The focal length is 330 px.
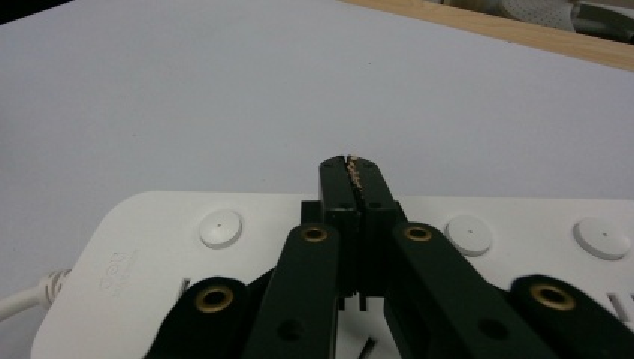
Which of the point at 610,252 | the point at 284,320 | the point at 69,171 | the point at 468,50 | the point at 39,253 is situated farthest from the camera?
the point at 468,50

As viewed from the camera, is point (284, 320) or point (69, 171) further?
point (69, 171)

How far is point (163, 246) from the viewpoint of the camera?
4.44 inches

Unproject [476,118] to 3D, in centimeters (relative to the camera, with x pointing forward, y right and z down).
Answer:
(21.3, 10.5, -4.0)

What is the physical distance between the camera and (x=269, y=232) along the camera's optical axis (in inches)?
4.55

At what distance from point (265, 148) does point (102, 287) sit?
11.8 cm

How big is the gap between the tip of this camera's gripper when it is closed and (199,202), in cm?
5.6

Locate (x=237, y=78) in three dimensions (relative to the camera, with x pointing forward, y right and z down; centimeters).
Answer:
(25.5, -6.2, -7.9)

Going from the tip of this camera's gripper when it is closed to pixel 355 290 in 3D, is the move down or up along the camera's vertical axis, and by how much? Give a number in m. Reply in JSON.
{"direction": "down", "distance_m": 0.022}

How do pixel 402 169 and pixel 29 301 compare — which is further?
pixel 402 169

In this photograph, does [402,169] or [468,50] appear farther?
[468,50]

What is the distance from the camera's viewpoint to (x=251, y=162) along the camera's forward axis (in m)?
0.194

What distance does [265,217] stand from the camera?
0.120 meters

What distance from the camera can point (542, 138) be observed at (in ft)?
0.649

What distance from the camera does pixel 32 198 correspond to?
18.1 centimetres

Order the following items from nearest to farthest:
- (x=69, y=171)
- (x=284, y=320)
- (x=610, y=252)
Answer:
1. (x=284, y=320)
2. (x=610, y=252)
3. (x=69, y=171)

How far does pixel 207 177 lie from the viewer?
0.613 feet

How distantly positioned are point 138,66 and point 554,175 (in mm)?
307

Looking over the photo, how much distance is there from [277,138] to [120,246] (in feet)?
0.379

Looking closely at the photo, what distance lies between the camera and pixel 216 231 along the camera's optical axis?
0.114 meters

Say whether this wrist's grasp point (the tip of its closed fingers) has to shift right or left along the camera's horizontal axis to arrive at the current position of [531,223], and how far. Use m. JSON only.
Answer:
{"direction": "right", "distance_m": 0.067}

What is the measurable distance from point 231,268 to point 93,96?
0.218 metres

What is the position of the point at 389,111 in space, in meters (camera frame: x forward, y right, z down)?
(0.221, 0.050, -0.046)

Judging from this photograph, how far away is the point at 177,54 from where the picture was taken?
0.279 meters

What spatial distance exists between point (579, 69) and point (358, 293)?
0.268 m

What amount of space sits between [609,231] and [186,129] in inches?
8.72

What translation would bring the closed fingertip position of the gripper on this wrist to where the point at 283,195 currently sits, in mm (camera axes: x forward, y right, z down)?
(15, -22, 0)
